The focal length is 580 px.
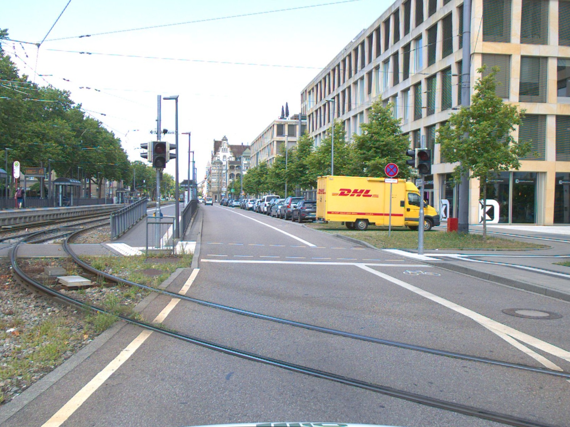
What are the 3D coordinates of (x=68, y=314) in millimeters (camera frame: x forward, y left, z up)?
(7231, 2746, -1221)

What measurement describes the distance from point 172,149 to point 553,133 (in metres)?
31.3

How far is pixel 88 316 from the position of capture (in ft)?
22.7

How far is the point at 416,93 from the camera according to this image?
49.1m

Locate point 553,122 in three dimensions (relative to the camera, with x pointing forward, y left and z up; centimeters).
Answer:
(3939, -1815, 589)

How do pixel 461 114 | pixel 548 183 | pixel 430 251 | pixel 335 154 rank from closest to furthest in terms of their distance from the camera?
pixel 430 251
pixel 461 114
pixel 548 183
pixel 335 154

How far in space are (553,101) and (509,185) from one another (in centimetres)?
617

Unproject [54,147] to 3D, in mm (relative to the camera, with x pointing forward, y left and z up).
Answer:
(72890, 29492, 8038)

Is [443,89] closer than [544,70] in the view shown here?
No

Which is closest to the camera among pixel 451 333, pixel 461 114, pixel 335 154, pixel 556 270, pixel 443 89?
pixel 451 333

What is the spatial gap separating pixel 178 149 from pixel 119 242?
4667 millimetres

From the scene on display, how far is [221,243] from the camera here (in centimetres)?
1654

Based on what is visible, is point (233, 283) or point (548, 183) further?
point (548, 183)

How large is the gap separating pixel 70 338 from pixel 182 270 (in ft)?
16.1

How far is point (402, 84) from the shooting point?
169ft

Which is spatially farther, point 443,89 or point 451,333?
point 443,89

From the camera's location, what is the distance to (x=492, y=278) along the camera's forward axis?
1073cm

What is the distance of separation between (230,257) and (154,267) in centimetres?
231

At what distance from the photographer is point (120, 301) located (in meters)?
7.50

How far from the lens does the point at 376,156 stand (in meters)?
34.9

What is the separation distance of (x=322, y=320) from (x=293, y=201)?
3760 centimetres

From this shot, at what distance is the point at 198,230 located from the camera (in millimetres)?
20475

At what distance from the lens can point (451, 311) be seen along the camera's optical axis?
7560 mm
